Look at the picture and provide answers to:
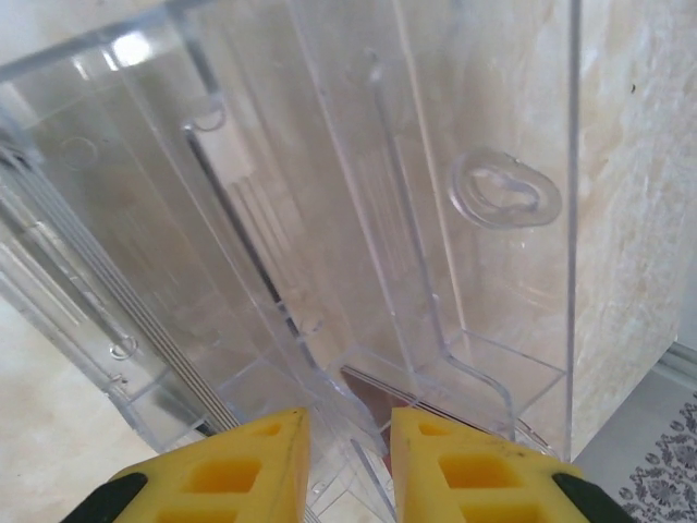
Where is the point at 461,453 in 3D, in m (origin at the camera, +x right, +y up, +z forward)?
(0.019, -0.031, 0.071)

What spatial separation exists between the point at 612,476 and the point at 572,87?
51.0 centimetres

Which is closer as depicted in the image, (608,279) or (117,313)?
(117,313)

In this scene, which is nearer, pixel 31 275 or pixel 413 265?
pixel 31 275

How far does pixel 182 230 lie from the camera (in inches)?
5.38

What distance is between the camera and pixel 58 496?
0.144m

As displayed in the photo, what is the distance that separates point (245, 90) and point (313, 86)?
0.080 feet

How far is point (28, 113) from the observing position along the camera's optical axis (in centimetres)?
10.5

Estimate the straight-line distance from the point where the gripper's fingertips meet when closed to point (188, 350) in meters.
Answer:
0.083

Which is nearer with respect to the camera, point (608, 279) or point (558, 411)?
point (608, 279)

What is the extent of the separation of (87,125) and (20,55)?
19 mm

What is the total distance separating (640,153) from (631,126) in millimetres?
32

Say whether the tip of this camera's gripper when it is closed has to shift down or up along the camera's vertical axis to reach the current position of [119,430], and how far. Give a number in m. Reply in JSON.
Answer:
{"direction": "down", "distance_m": 0.022}

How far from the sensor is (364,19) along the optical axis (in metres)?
0.147

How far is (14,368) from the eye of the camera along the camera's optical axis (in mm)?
123

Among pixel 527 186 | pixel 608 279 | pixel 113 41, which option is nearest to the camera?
pixel 113 41

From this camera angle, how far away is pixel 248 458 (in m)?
0.071

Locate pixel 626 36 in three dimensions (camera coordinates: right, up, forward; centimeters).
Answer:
(15.9, 13.1, 24.2)

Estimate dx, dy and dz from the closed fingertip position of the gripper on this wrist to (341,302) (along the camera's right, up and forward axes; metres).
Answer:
(-0.004, 0.020, 0.094)

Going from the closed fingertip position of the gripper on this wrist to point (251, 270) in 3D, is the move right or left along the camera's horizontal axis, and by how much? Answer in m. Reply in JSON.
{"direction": "left", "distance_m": 0.036}

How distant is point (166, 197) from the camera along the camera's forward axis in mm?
130

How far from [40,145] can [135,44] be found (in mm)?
36

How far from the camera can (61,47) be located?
4.09 inches

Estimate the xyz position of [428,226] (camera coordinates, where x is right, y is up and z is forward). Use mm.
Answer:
(38, 19, 203)

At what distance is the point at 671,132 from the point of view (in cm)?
32.2

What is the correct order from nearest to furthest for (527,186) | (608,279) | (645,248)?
(527,186) < (608,279) < (645,248)

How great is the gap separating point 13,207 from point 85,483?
99 millimetres
